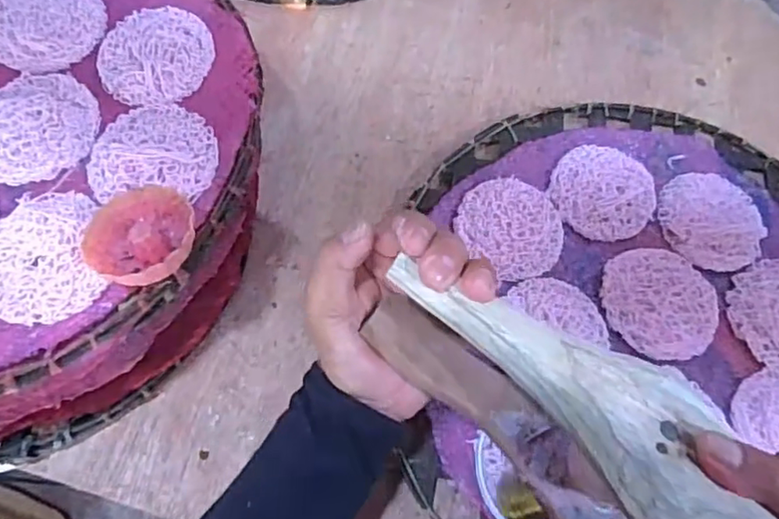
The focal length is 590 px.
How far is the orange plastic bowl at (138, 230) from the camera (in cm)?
33.7
